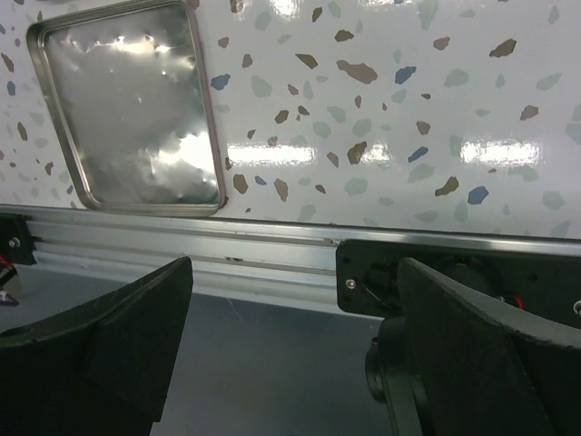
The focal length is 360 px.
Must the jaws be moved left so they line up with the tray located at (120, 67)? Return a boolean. True
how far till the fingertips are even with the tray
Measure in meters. 0.235 m.
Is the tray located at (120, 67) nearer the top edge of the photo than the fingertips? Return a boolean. True.
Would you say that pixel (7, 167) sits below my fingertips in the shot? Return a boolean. False.
